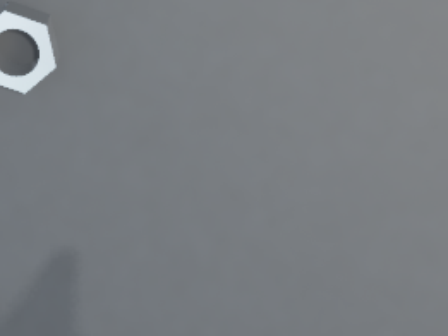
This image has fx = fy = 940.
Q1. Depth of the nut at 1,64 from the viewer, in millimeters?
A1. 328 millimeters

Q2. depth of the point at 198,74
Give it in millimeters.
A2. 343 millimeters

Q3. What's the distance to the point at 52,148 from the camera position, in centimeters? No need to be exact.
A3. 35 centimeters

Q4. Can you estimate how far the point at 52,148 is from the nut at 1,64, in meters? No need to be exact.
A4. 0.04 meters

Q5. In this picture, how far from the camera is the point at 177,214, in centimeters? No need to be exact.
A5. 37 centimeters

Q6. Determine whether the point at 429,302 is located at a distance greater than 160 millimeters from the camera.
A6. yes

